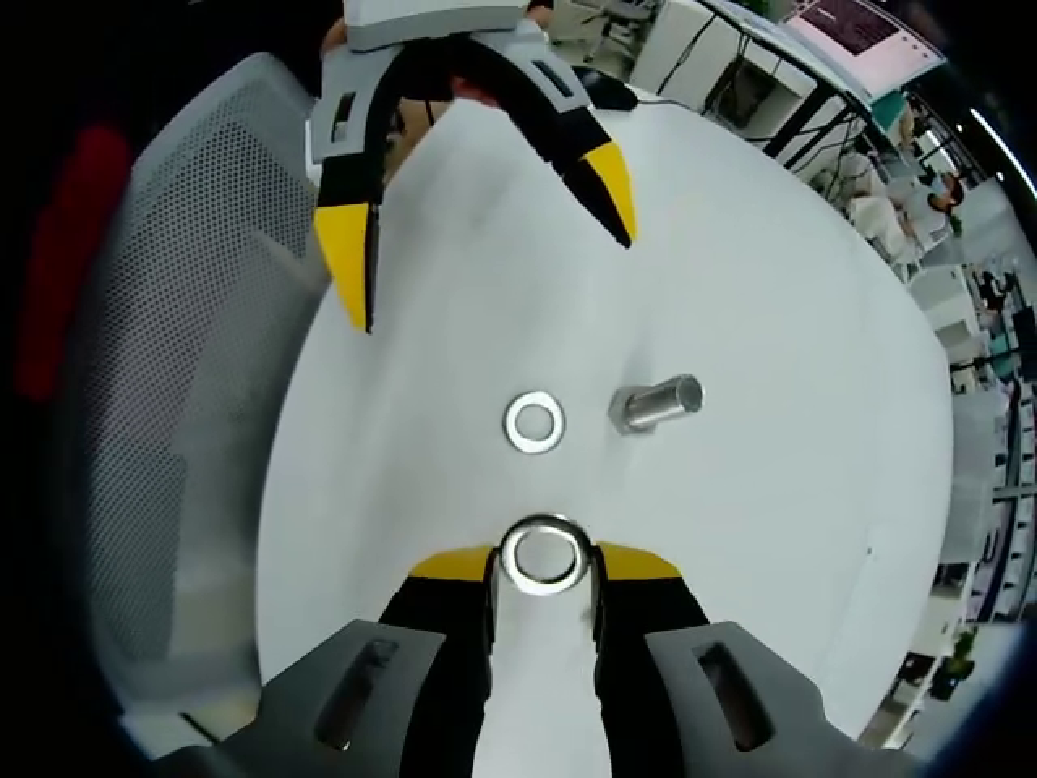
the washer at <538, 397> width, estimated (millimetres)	35
